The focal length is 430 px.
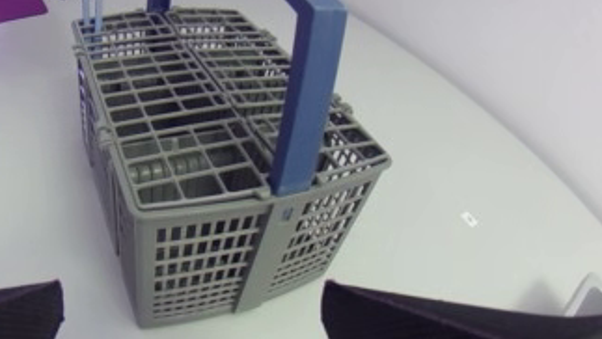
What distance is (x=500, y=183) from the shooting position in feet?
1.631

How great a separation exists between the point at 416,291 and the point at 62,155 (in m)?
0.329

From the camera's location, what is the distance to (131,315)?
9.73 inches

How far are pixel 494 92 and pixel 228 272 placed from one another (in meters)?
0.583

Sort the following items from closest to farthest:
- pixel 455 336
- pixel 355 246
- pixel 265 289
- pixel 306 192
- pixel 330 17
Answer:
pixel 455 336 → pixel 330 17 → pixel 306 192 → pixel 265 289 → pixel 355 246

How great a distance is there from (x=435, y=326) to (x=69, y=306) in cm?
24.7

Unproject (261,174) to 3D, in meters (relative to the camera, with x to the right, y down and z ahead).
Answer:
(-0.019, 0.002, 0.205)

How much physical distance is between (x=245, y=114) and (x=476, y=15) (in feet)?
1.837

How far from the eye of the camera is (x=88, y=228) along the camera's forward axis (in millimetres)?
287

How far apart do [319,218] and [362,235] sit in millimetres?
132

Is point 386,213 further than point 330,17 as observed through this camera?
Yes

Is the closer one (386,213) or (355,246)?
(355,246)

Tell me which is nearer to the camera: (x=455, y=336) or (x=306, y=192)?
(x=455, y=336)

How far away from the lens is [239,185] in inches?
7.97

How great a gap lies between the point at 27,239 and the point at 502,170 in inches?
21.32

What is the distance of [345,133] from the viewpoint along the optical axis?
25.3cm

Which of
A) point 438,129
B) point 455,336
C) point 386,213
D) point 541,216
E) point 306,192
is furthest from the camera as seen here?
point 438,129

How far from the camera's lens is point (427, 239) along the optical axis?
383 millimetres

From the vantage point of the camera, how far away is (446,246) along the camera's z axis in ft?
1.254

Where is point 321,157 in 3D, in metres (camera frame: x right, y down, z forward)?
(0.011, -0.006, 0.228)

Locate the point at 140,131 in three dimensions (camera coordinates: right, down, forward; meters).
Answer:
(-0.085, -0.021, 0.214)

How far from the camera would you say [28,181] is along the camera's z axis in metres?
0.301

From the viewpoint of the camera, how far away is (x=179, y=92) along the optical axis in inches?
9.58
